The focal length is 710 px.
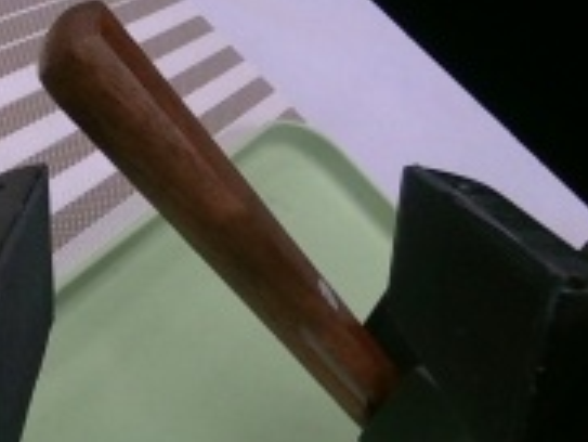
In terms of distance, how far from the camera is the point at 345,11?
0.48m

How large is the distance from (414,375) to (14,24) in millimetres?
232

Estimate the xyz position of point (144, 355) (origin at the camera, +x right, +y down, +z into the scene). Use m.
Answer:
(-0.049, 0.045, 0.229)

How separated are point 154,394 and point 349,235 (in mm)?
142

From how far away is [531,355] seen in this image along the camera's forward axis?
8.2 centimetres

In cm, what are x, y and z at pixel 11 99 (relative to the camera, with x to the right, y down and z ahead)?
(-10.8, -4.7, 25.6)

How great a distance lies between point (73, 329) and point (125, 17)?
0.572 ft

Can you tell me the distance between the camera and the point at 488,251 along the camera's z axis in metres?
0.09

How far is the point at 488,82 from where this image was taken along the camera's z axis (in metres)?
0.83

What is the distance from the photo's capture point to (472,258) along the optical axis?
0.09 metres

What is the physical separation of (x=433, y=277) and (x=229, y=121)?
0.24 m

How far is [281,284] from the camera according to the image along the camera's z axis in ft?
0.36

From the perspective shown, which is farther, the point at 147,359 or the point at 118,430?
the point at 147,359

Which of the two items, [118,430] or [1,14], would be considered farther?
[1,14]

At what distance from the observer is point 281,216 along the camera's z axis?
314 mm

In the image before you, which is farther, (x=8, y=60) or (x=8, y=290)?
(x=8, y=60)

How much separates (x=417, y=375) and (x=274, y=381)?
143 mm

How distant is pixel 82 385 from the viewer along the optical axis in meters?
0.21

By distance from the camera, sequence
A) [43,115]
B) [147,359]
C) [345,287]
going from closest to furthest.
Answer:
[147,359]
[43,115]
[345,287]

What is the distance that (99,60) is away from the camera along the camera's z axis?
0.305 ft

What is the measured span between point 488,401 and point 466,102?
0.44 m

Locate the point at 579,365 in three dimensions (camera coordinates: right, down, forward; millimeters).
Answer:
(29, 15, 81)

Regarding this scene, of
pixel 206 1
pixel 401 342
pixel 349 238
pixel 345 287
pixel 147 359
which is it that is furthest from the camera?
pixel 206 1
